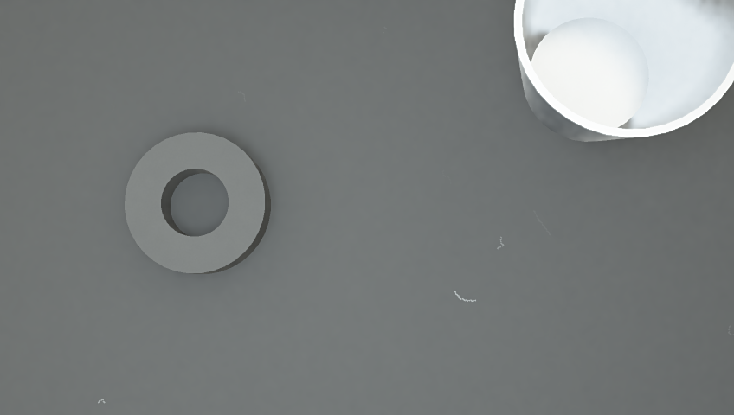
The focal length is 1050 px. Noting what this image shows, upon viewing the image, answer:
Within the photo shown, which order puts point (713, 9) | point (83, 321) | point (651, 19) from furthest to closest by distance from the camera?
point (83, 321), point (651, 19), point (713, 9)

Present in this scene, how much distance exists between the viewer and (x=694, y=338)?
1.623ft

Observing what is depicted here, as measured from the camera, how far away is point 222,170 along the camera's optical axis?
493 mm

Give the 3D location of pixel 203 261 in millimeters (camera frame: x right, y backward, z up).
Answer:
(-76, -490, -25)

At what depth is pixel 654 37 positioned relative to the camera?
48.6cm

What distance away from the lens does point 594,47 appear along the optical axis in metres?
0.50

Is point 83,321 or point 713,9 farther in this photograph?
point 83,321

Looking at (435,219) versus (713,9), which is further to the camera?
(435,219)

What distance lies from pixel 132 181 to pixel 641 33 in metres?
0.25

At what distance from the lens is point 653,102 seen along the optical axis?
0.48 meters

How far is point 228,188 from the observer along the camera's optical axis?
49.2cm

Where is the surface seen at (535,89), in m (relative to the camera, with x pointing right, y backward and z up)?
(0.065, -0.410, 0.046)

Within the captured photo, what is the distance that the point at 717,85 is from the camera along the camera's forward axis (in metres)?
0.41

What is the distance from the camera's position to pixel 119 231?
51.2 centimetres

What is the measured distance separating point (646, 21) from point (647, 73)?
0.03 m

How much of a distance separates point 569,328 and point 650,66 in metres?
0.13

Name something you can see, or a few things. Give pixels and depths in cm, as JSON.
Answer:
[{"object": "cup", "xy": [623, 63], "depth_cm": 50.3}]

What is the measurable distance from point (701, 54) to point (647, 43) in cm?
5.9
